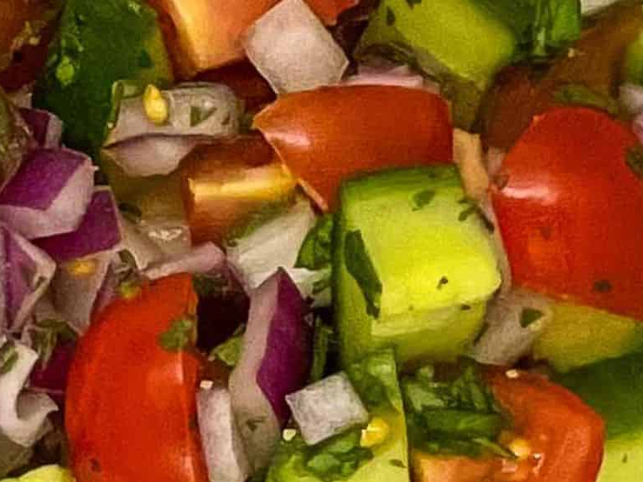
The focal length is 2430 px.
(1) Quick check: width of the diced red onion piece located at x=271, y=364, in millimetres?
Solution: around 6 mm
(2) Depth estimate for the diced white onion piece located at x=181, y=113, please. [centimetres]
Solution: around 23.7 cm
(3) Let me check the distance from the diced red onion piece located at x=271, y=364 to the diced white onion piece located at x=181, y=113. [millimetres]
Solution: around 27 mm
